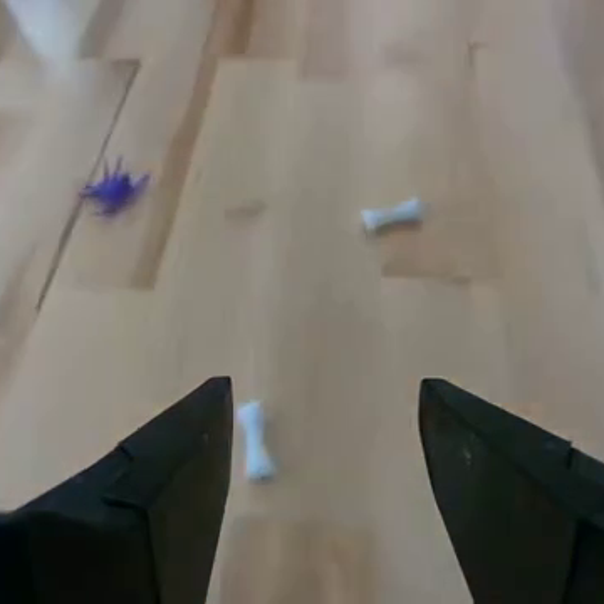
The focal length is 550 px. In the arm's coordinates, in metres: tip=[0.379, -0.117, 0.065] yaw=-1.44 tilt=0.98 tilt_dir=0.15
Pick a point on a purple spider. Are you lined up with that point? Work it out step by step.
Purple spider: at (114, 192)
Going straight down, the gripper lands at: (319, 501)
Gap right in the picture ≈ -0.085 m
Gap up in the picture ≈ 0.136 m
Picture right, in the arm's axes = (cos(yaw), sin(yaw)) = (cos(-1.44), sin(-1.44)) = (0.130, -0.991)
Picture up, in the arm's axes = (-sin(yaw), cos(yaw)) = (0.991, 0.130)
Move = gap right × picture right + gap up × picture up = -0.085 × (0.130, -0.991) + 0.136 × (0.991, 0.130) = (0.124, 0.102) m
New position = tip + move = (0.379, -0.117) + (0.124, 0.102) = (0.503, -0.015) m
Distance to move = √(0.124² + 0.102²) = 0.161 m
Lined up (within 0.02 m)? 0.161 ≥ 0.02, so no
